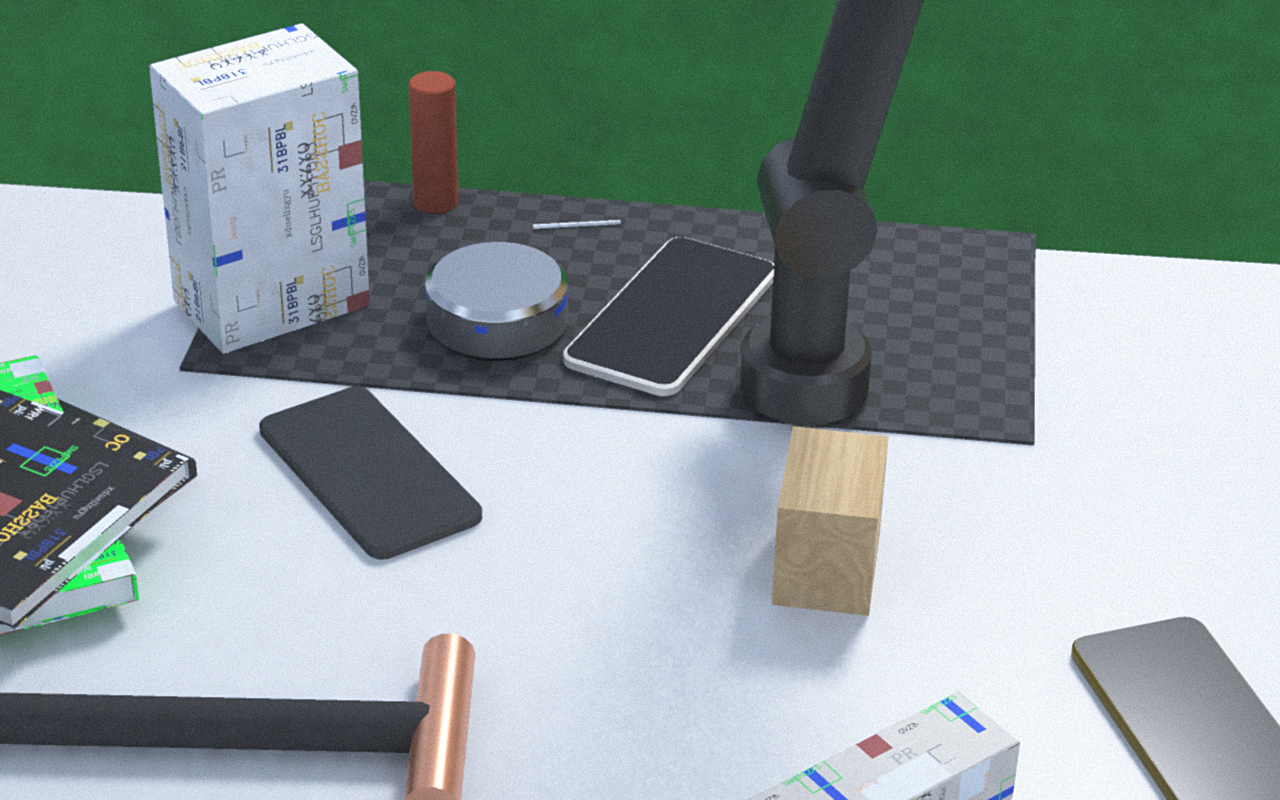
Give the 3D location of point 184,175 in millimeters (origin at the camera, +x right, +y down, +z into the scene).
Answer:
(-263, -129, 1505)

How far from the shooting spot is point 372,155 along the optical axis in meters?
2.079

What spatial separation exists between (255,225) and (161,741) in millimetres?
366

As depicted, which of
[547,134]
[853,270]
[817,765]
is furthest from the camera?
[547,134]

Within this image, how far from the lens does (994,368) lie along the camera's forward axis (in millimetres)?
1547

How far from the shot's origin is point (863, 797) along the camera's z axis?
1199 millimetres

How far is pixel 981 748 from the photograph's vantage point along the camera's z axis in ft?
4.027

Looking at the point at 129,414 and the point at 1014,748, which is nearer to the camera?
the point at 1014,748

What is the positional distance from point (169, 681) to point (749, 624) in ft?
0.977

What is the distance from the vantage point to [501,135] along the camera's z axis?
2.058 m

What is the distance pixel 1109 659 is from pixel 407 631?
1.179 ft

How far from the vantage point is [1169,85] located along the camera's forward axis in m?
1.979

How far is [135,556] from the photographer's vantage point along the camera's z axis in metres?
1.393

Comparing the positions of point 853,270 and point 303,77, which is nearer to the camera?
point 303,77

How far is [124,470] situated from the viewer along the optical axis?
138.5 centimetres

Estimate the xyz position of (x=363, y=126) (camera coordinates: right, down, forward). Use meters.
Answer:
(-0.219, -0.216, 2.065)

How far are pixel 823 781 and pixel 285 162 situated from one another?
517 mm

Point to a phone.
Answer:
[370,472]
